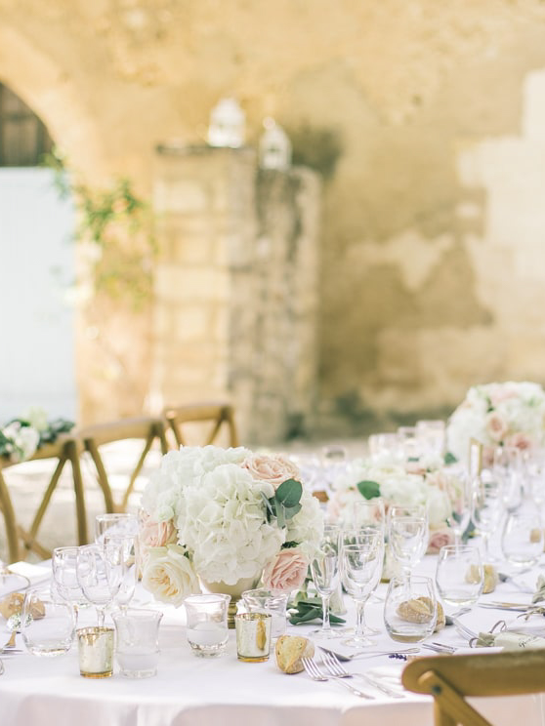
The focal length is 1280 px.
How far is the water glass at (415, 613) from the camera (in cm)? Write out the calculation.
Edges: (412, 575), (412, 643)
Real span ≈ 12.0 cm
Span in the image = 643 − 575 = 68 px
Distance from the camera = focal length × real span / span in the image = 1280 × 12.0 / 68 = 225.9 cm
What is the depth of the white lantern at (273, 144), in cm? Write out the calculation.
Edges: (272, 118), (272, 170)
Real span ≈ 38.2 cm
Span in the image = 170 − 118 = 52 px
Distance from the camera = focal length × real span / span in the image = 1280 × 38.2 / 52 = 940.3 cm
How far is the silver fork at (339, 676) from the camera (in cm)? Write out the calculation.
Edges: (304, 670), (374, 697)
Real span ≈ 11.9 cm
Span in the image = √((374 − 304)² + (697 − 670)²) = 75 px
Distance from the camera = focal length × real span / span in the image = 1280 × 11.9 / 75 = 203.1 cm
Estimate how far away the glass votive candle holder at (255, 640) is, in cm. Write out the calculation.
Edges: (253, 612), (253, 662)
Real span ≈ 8.3 cm
Span in the image = 662 − 612 = 50 px
Distance from the camera = focal length × real span / span in the image = 1280 × 8.3 / 50 = 212.5 cm
